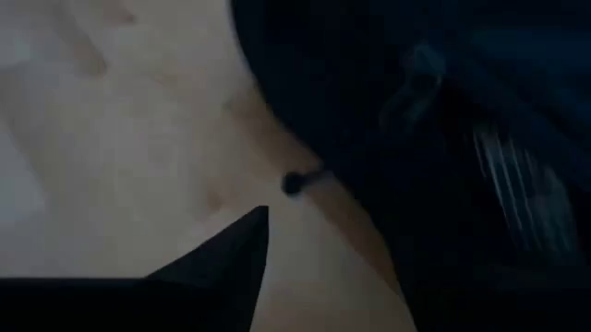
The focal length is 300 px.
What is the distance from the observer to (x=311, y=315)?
6.68 inches

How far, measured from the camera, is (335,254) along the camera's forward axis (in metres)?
0.186

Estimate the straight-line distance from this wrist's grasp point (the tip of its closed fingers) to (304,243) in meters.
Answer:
0.084

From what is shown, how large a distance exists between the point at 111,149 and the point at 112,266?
83 mm

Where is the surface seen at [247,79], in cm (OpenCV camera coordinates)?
(-4.1, -7.2, 24.4)

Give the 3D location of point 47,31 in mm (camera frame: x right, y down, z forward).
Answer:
(-220, -120, 261)

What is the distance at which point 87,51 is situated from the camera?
25.3cm

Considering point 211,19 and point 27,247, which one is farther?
point 211,19

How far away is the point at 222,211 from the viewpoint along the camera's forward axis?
0.196m

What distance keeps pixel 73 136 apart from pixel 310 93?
17.7 cm

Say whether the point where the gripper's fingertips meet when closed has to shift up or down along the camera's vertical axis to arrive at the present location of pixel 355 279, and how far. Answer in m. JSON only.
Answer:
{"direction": "down", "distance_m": 0.049}

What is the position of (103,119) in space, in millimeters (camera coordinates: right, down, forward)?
(-146, -37, 224)

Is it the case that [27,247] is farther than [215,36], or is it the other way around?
[215,36]

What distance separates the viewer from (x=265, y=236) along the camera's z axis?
3.74 inches

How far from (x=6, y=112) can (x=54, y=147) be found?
53 mm

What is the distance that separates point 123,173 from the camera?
206 millimetres

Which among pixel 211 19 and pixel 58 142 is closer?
pixel 58 142

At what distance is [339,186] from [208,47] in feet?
0.548

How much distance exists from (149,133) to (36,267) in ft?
0.349

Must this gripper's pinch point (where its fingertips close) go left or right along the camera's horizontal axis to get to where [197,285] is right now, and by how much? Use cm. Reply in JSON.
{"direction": "left", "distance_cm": 2.9}

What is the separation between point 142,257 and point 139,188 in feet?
0.154

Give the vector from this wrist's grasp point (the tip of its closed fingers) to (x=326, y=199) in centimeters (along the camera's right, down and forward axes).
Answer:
(0.9, 0.3, 9.2)

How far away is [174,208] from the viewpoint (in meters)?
0.196

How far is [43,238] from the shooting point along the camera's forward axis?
185mm

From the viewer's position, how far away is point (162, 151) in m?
0.214
